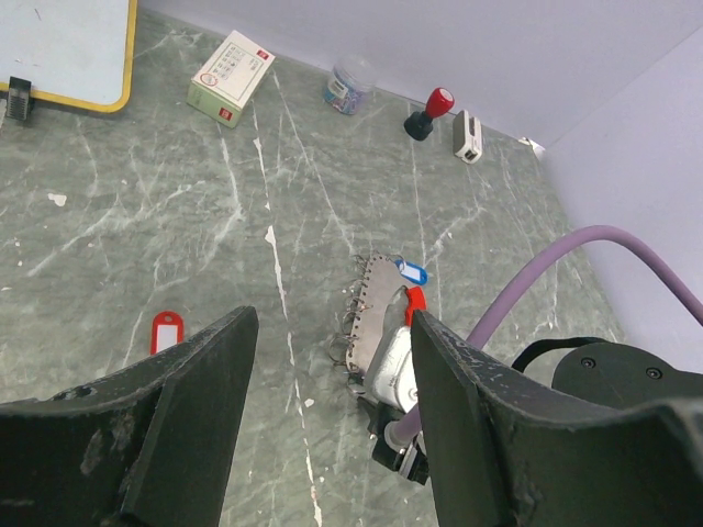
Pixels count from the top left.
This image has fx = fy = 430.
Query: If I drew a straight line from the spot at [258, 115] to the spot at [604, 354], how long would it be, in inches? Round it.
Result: about 17 in
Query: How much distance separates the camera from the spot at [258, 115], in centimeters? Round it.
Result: about 50 cm
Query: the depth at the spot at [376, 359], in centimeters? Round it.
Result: about 23 cm
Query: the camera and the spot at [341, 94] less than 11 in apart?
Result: no
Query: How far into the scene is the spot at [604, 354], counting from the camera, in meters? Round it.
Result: about 0.21 m
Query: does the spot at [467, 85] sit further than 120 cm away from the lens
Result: no
